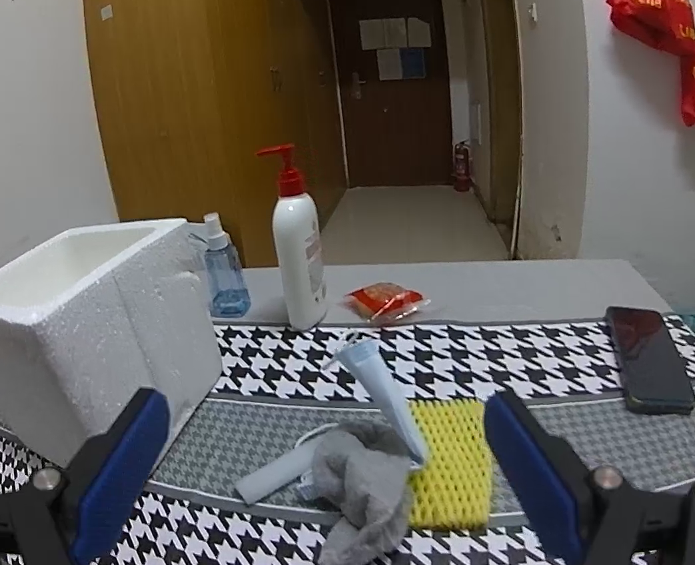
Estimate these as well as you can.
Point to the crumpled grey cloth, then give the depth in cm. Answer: (364, 491), 20 cm
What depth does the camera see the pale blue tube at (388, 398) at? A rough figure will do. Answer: 23 cm.
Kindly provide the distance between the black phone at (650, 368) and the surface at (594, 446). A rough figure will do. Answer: 12 cm.
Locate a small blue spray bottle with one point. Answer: (224, 278)
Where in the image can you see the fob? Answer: No fob in view.
